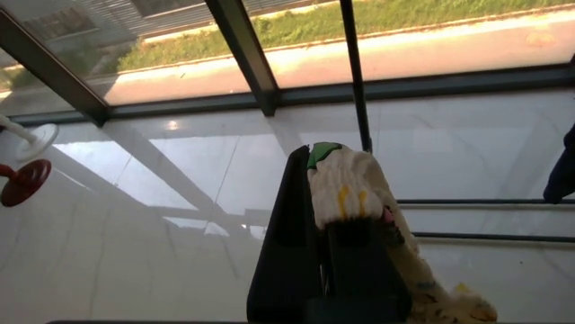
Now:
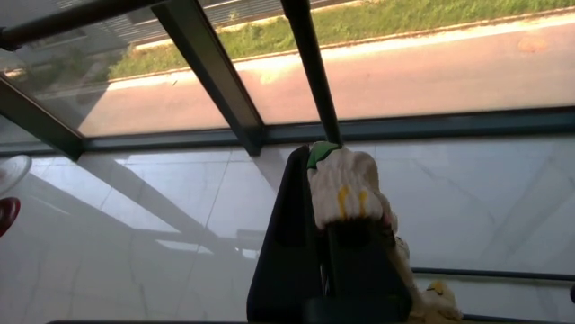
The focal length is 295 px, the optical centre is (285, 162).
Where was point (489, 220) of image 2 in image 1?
[493, 188]
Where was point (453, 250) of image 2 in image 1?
[459, 216]
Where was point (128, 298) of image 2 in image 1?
[148, 262]
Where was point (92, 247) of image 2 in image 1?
[111, 217]
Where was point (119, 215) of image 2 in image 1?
[138, 188]
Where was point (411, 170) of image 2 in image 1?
[419, 144]
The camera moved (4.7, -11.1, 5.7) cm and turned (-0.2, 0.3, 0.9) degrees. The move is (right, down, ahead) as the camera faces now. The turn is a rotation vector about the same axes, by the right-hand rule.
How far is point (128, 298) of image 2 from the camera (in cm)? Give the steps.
In image 1: (148, 262)
Lens distortion: small
Without the rotation = (148, 262) rotated by (0.2, -0.3, -0.9) degrees = (148, 263)
Parallax in y = 263 − 298 = -35 px
Pixels from centre = 263 − 162 = 101 px
Depth = (focal length × move down − pixels from centre × move ahead) / parallax = (295 × (-11.1) − 101 × 5.7) / (-35) = (-3274.5 − 575.7) / (-35) = -3850.2 / (-35) = 110.0 cm
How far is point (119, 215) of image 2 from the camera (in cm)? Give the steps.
In image 1: (138, 188)
Lens distortion: small
Without the rotation = (138, 188) rotated by (0.2, -0.3, -0.9) degrees = (137, 189)
Parallax in y = 189 − 215 = -26 px
Pixels from centre = 189 − 162 = 27 px
Depth = (focal length × move down − pixels from centre × move ahead) / parallax = (295 × (-11.1) − 27 × 5.7) / (-26) = (-3274.5 − 153.9) / (-26) = -3428.4 / (-26) = 131.9 cm
